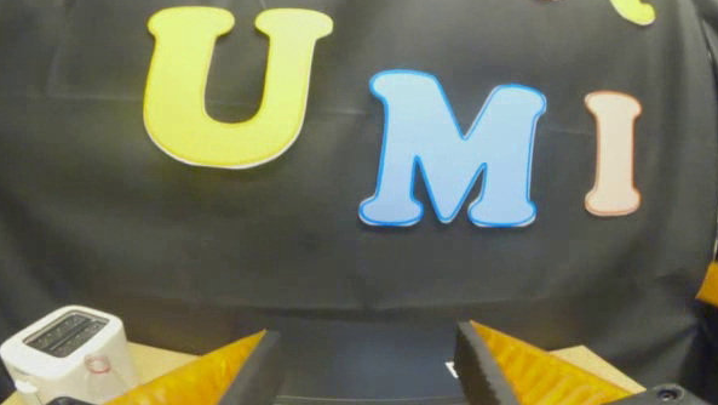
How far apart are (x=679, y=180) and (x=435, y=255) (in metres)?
0.73

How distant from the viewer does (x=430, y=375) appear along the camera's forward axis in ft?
1.49

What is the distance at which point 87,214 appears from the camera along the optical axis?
2.054 feet

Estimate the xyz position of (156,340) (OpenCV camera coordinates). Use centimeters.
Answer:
(-42.5, 34.5, 70.1)

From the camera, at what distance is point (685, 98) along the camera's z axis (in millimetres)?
717

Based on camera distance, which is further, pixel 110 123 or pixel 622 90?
pixel 622 90

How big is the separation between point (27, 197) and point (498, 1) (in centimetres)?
109.4

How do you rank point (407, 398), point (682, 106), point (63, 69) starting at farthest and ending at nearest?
point (682, 106), point (63, 69), point (407, 398)

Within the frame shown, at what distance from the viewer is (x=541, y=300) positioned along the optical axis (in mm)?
772

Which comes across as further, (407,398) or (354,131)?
(354,131)

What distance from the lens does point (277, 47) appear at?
0.63 metres

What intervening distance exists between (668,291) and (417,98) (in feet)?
3.16

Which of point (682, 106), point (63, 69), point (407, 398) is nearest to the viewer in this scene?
point (407, 398)

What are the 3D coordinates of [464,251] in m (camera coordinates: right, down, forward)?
(0.205, 0.112, 0.733)

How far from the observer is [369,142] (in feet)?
2.23

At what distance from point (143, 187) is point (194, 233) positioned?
13.6 cm

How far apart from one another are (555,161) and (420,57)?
0.37 meters

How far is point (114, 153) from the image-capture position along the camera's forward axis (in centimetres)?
61.7

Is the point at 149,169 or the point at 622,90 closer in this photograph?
the point at 149,169

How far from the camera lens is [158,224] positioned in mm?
652

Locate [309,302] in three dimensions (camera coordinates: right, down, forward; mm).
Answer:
(-94, 218, 715)

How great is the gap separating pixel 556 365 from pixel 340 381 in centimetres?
38.4

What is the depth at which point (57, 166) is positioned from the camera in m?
0.60
